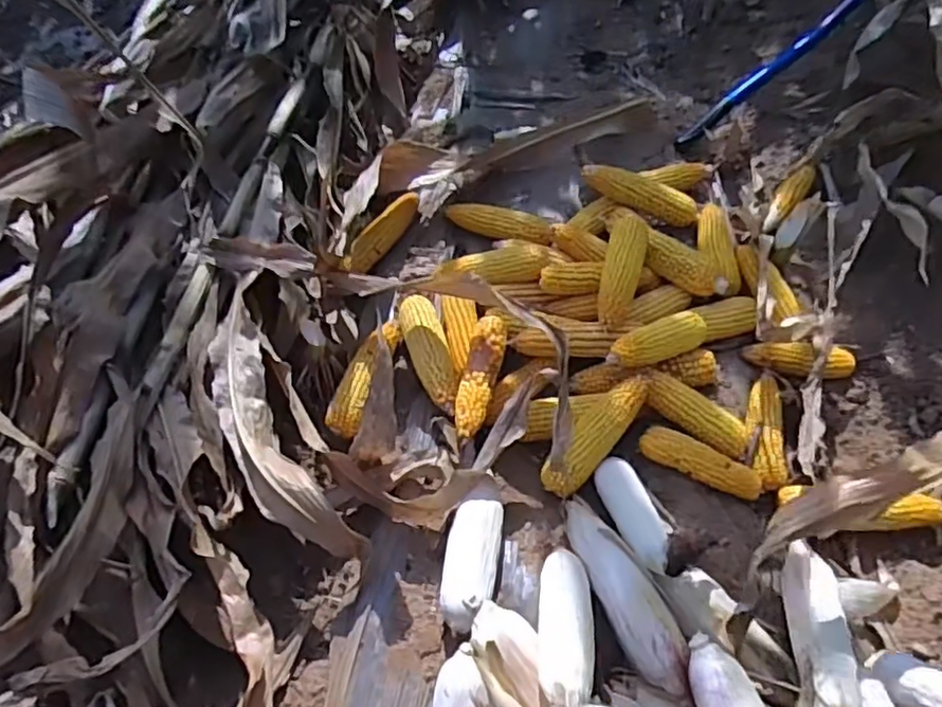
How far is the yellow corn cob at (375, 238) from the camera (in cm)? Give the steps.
Endpoints: (417, 195), (347, 271)
True size ≈ 17.5 cm
Size in the image = √((417 − 347)² + (271 − 195)²) = 103 px
Focal length ≈ 670 px
Depth = focal length × true size ÷ size in the image = 670 × 17.5 ÷ 103 = 113.8 cm
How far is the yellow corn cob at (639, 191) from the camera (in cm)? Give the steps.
Endpoints: (581, 170), (697, 216)
True size ≈ 20.6 cm
Size in the image = √((697 − 581)² + (216 − 170)²) = 125 px
Depth = focal length × true size ÷ size in the image = 670 × 20.6 ÷ 125 = 110.4 cm
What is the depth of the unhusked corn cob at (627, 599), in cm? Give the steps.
Endpoints: (579, 499), (680, 699)
True size ≈ 24.8 cm
Size in the image = √((680 − 579)² + (699 − 499)²) = 224 px
Depth = focal length × true size ÷ size in the image = 670 × 24.8 ÷ 224 = 74.2 cm
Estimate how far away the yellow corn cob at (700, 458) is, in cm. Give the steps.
Endpoints: (641, 435), (763, 491)
True size ≈ 16.8 cm
Size in the image = √((763 − 641)² + (491 − 435)²) = 134 px
Depth = focal length × true size ÷ size in the image = 670 × 16.8 ÷ 134 = 84.0 cm
